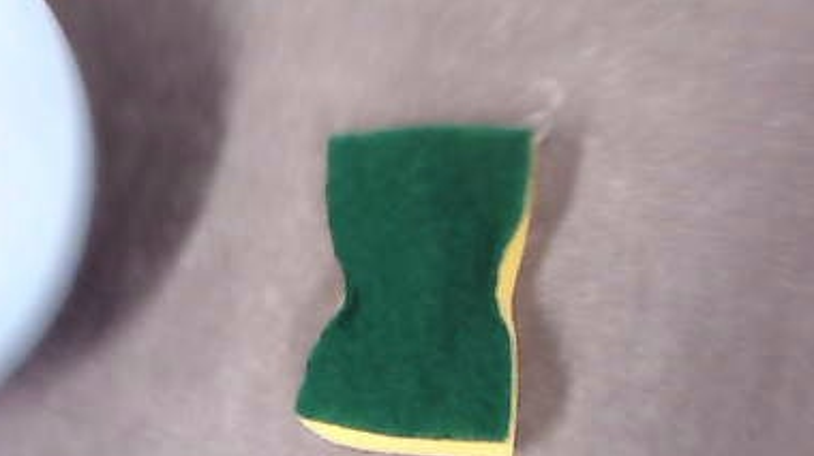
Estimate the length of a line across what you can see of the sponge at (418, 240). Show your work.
Actual size ≈ 10.4 cm
Opposite edges: (404, 453), (426, 124)
Apparent size = sqrt((426 - 404)^2 + (453 - 124)^2) = 330 px
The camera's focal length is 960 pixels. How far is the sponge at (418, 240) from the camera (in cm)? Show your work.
Depth = focal length * actual size / apparent size = 960 * 10.4 / 330 = 30.3 cm
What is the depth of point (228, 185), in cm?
36.6
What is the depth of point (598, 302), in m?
0.309
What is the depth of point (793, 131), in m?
0.299
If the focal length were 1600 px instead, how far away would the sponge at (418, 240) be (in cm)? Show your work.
Depth = focal length * actual size / apparent size = 1600 * 10.4 / 330 = 50.4 cm
